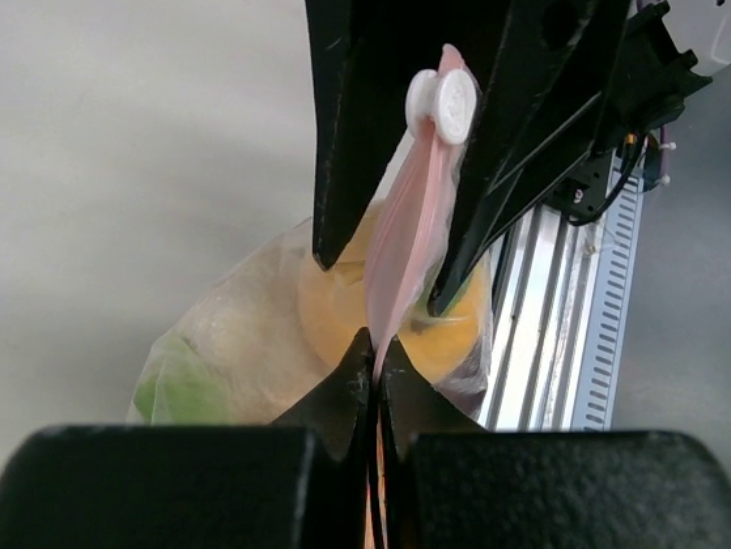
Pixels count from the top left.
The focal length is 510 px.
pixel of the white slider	(441,99)
